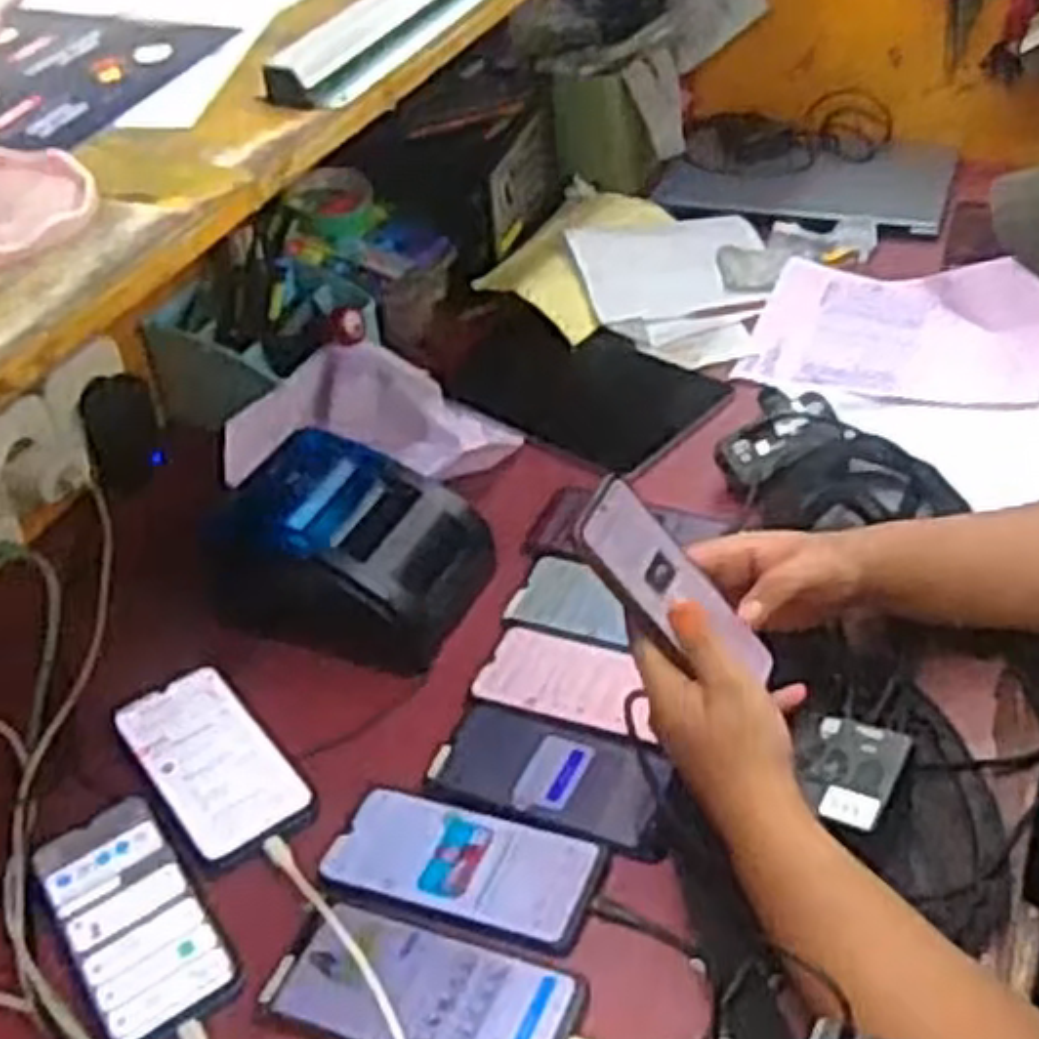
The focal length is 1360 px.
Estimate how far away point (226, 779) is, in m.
0.870
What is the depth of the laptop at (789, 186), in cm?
152.2
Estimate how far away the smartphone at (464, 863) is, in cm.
80.0
